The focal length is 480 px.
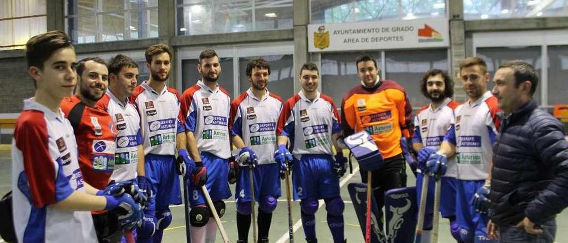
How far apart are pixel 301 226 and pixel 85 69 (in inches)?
121

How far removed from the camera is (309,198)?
161 inches

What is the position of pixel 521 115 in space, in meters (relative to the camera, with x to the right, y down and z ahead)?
(1.12, -0.03, 2.29)

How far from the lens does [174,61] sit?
13.7m

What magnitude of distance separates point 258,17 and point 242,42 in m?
0.83

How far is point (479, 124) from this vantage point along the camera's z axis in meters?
3.36

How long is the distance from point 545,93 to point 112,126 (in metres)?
11.2

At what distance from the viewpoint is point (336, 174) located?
13.5ft

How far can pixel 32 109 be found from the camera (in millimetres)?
1781

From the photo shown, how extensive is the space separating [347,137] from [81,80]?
77.1 inches

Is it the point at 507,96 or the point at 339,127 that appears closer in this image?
the point at 507,96

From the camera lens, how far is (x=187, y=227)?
12.3 feet

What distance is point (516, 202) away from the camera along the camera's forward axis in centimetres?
223

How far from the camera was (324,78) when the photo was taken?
495 inches

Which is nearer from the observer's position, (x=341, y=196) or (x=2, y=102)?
(x=341, y=196)

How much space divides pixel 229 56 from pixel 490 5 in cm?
674

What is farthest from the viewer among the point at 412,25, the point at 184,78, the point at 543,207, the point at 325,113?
the point at 184,78

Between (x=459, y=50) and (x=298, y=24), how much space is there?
4014 millimetres

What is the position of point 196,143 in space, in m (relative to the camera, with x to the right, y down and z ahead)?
(-0.72, 0.18, 4.00)

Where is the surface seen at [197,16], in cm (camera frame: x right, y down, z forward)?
(-247, -299, 1380)

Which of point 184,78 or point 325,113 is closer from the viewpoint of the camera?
point 325,113

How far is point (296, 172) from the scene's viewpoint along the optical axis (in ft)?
13.8

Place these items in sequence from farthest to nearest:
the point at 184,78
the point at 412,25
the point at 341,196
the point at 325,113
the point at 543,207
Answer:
the point at 184,78
the point at 412,25
the point at 341,196
the point at 325,113
the point at 543,207
